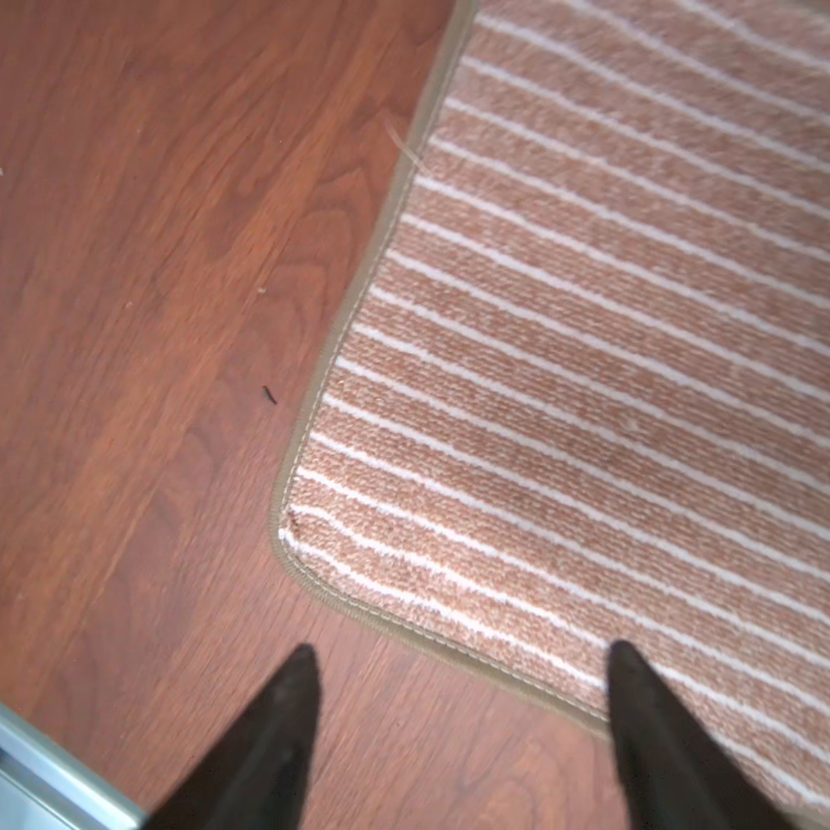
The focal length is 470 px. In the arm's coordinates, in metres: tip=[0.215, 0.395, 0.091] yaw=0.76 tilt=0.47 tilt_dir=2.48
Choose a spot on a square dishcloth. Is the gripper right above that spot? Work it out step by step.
Square dishcloth: pixel (688, 358)
Going straight down, the gripper lands at: (494, 560)
Gap right in the picture ≈ 0.068 m
Gap up in the picture ≈ 0.068 m
Picture right, in the arm's axes = (cos(yaw), sin(yaw)) = (cos(0.76), sin(0.76)) = (0.725, 0.689)
Picture up, in the arm's axes = (-sin(yaw), cos(yaw)) = (-0.689, 0.725)
Move = gap right × picture right + gap up × picture up = 0.068 × (0.725, 0.689) + 0.068 × (-0.689, 0.725) = (0.002, 0.096) m
Target = tip + move = (0.215, 0.395) + (0.002, 0.096) = (0.217, 0.491) m
Distance to move = √(0.002² + 0.096²) = 0.096 m
Lined up (within 0.02 m)? 0.096 ≥ 0.02, so no
